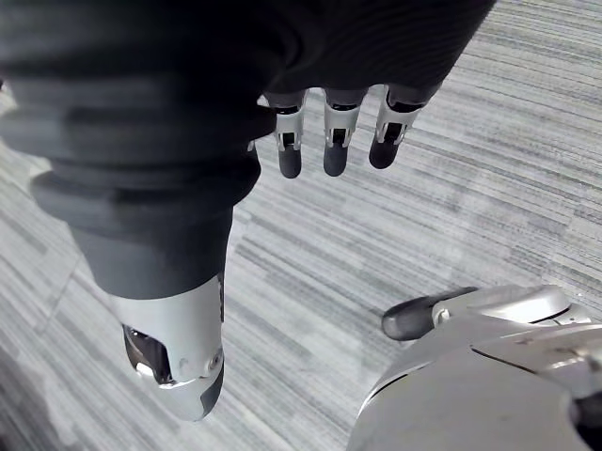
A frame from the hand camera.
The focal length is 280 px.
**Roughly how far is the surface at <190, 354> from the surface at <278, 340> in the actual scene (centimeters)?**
About 57.8 cm

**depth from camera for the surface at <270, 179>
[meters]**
About 0.703 m

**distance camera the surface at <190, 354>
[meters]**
About 0.078 m

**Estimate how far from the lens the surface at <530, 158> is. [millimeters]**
About 527 mm

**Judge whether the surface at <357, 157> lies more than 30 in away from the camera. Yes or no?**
No

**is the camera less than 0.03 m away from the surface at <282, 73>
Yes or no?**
No

